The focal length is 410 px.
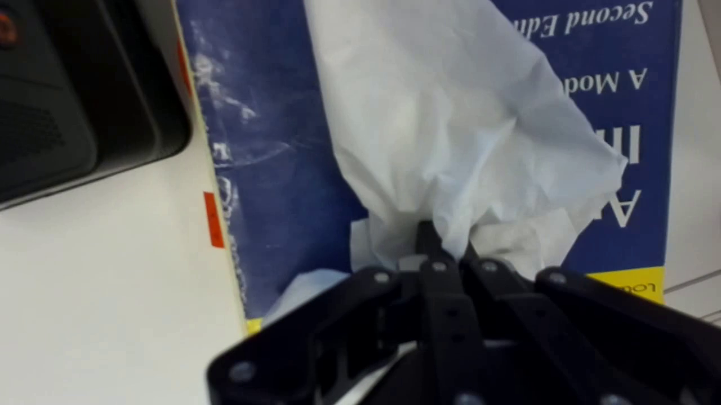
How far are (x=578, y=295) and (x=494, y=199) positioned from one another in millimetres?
48

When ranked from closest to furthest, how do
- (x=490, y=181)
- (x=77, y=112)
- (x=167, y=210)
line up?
1. (x=77, y=112)
2. (x=490, y=181)
3. (x=167, y=210)

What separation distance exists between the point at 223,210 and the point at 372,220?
62 millimetres

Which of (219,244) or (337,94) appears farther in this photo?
(219,244)

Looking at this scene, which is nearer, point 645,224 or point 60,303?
point 645,224

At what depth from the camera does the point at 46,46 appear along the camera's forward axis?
0.123 meters

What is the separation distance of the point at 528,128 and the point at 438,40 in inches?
1.88

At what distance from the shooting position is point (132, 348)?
9.39 inches

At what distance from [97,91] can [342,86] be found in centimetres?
8.2

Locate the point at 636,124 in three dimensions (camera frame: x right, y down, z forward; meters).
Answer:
(0.104, -0.030, 0.157)

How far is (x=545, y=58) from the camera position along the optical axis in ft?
0.497

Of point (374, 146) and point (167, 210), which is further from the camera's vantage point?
point (167, 210)

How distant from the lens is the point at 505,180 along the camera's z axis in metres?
0.152

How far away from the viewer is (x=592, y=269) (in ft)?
0.551

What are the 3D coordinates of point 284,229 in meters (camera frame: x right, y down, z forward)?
(-0.033, 0.011, 0.171)

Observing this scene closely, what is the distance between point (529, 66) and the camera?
15.3 cm

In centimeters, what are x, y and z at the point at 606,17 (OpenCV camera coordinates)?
(8.8, -6.7, 14.9)

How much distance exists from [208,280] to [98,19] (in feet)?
0.438

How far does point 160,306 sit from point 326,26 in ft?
0.585

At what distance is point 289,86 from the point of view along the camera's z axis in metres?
0.161

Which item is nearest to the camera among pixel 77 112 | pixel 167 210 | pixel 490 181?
pixel 77 112

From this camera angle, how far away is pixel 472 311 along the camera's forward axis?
0.098m

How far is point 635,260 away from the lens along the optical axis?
0.168m
